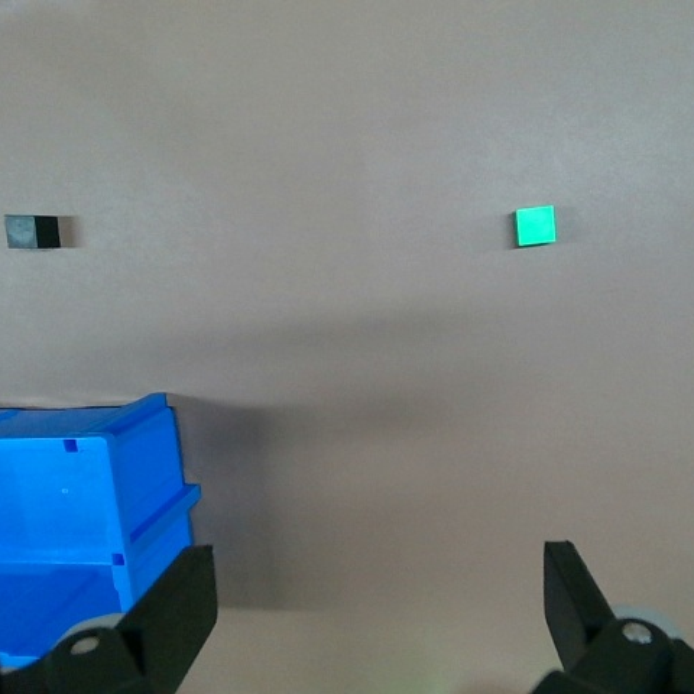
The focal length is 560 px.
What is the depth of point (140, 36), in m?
0.578
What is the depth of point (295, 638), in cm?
70.9
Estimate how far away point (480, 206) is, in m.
0.574
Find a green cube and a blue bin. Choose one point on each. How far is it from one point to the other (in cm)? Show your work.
Green cube: at (537, 230), depth ≈ 55.2 cm
Blue bin: at (71, 499), depth ≈ 69.1 cm
Difference across the image ≈ 62.8 cm
Depth difference = 69.1 - 55.2 = 13.9 cm
Straight-line distance = √(difference across the image² + depth difference²) = √(62.8² + 13.9²) = 64.3 cm
